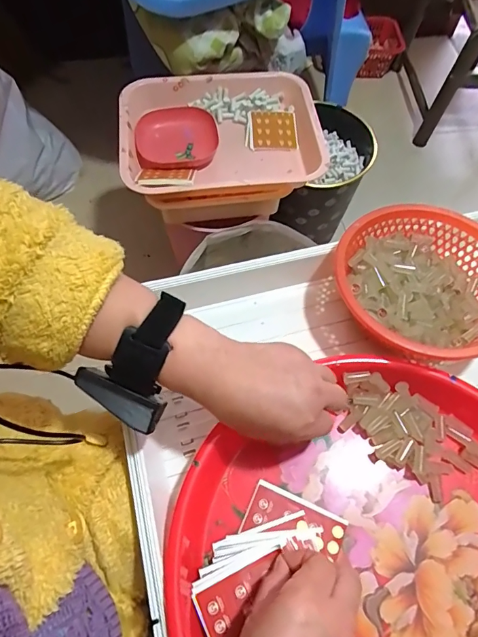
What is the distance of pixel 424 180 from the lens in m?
1.173

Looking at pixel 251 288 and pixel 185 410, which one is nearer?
pixel 185 410

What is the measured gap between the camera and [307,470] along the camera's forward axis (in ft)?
1.232

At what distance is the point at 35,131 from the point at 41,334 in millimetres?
948

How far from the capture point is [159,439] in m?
0.394

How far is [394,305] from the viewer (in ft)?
1.305

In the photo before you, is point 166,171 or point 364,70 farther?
point 364,70

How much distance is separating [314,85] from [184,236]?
0.986 m

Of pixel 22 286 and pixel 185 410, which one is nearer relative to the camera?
pixel 22 286

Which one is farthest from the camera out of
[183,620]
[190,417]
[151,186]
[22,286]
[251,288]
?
[151,186]

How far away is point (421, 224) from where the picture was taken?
461 millimetres

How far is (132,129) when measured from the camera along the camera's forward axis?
0.714 m

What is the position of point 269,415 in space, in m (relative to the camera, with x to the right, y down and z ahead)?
(0.022, 0.071, 0.305)

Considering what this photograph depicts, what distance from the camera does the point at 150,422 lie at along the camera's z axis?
0.316 meters

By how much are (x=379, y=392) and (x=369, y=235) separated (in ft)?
0.555

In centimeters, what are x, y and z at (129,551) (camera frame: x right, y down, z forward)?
(-9.2, 19.5, 34.8)

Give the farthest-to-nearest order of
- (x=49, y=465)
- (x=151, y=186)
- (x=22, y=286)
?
(x=151, y=186) > (x=49, y=465) > (x=22, y=286)

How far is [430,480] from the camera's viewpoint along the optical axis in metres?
0.368

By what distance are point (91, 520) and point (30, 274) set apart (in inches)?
8.23

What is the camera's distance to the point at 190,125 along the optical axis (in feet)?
2.462

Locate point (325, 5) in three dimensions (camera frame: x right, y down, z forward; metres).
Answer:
(0.160, -0.580, 0.771)

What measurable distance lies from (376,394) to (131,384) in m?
0.228

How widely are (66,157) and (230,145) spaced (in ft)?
1.976
